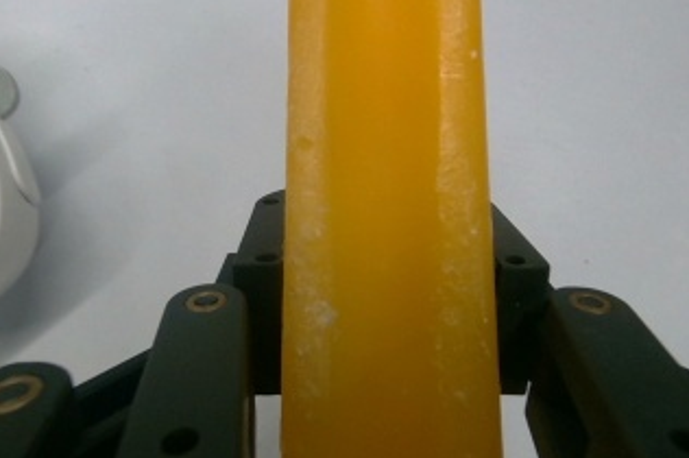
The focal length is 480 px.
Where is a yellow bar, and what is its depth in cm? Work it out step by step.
Position in the image: (389, 339)
Opposite edges: (286, 239), (491, 239)
Size in the image = 491 − 286 = 205 px
Physical size ≈ 3.3 cm
Depth = focal length × physical size / size in the image = 480 × 3.3 / 205 = 7.7 cm
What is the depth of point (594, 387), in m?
0.061
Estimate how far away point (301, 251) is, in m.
0.076
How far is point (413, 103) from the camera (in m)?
0.078
